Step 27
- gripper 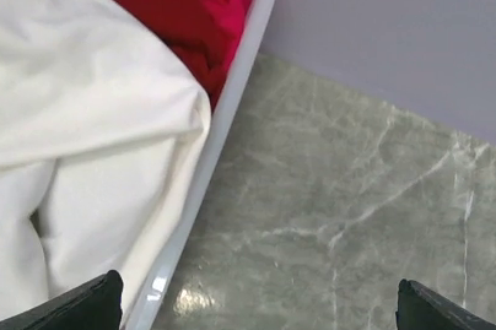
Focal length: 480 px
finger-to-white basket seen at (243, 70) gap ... 24 cm
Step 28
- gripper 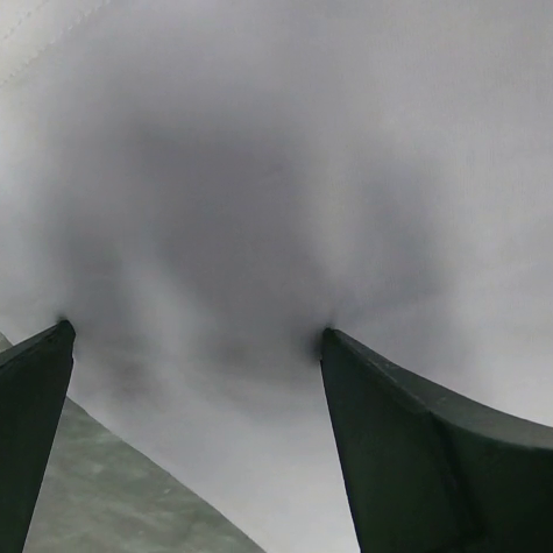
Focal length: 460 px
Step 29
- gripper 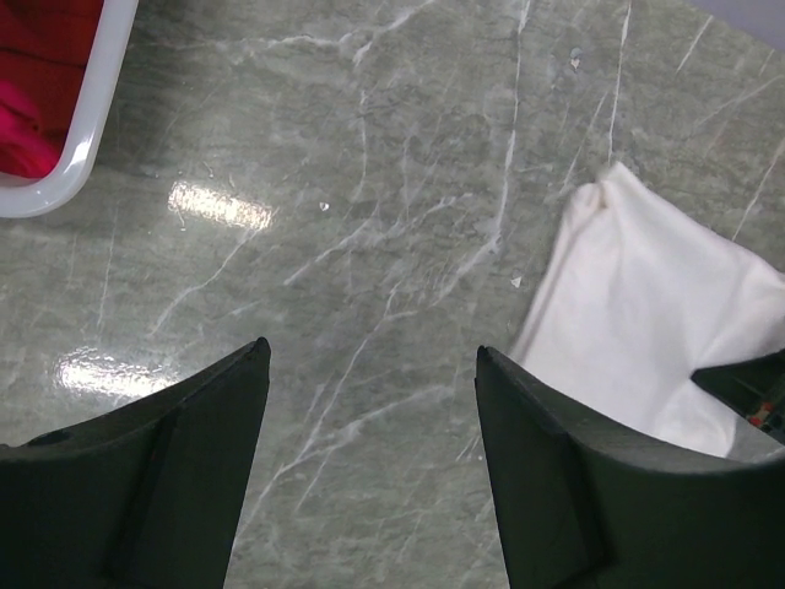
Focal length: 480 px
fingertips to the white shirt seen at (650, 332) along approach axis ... 19 cm
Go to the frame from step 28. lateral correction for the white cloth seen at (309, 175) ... right
